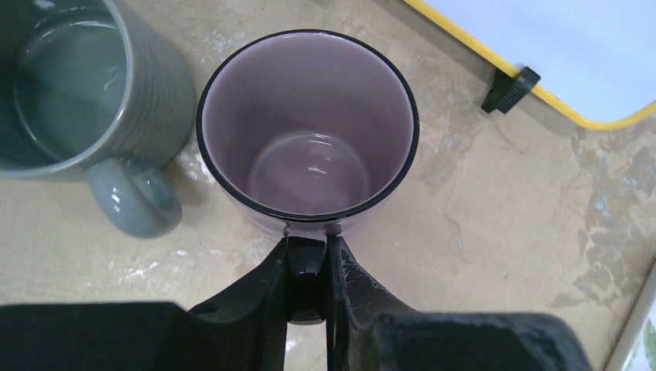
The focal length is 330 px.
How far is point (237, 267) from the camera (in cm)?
23.0
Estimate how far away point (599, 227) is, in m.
0.286
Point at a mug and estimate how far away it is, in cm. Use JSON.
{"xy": [99, 100], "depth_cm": 20.1}
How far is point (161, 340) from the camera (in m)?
0.031
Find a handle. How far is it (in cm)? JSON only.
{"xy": [133, 191], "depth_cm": 14.7}
